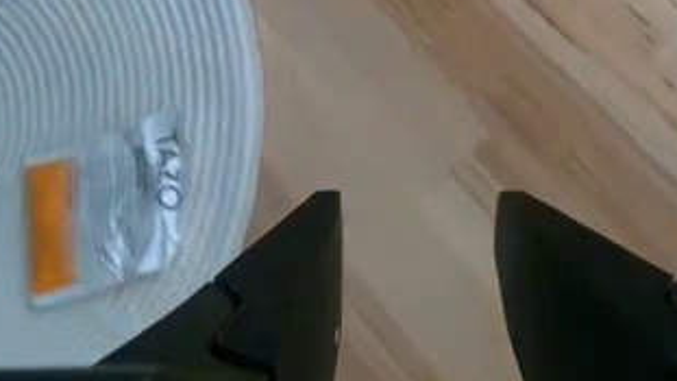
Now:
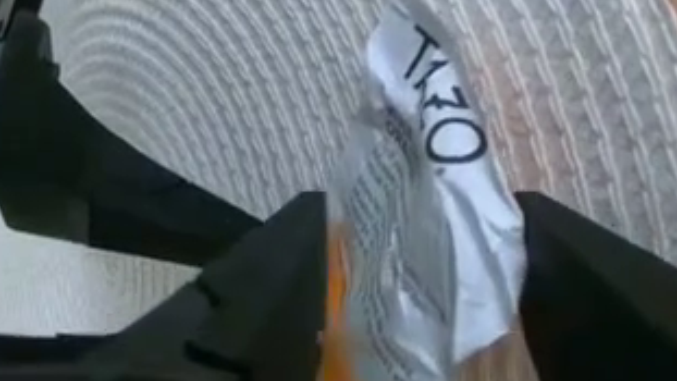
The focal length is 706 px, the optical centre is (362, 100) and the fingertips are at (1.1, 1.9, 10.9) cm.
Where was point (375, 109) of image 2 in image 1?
[133, 140]
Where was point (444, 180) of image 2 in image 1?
[160, 214]
